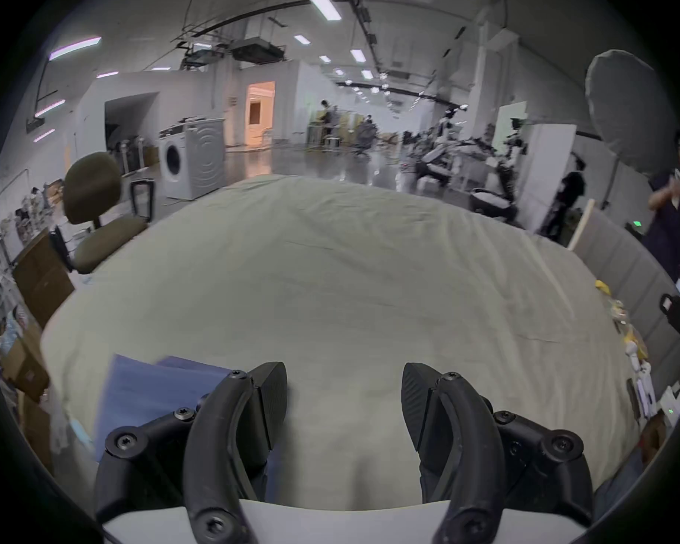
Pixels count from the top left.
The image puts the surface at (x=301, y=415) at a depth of 19.9 cm.
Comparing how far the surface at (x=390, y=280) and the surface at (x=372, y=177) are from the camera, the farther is the surface at (x=372, y=177).
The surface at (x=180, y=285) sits 32.9 cm from the camera.
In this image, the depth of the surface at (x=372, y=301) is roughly 35.4 cm.
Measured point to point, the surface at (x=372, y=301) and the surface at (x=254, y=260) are 24.9 cm apart.
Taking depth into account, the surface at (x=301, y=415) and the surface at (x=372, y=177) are 373.4 cm apart.
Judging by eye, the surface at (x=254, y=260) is 41.0 cm from the camera.
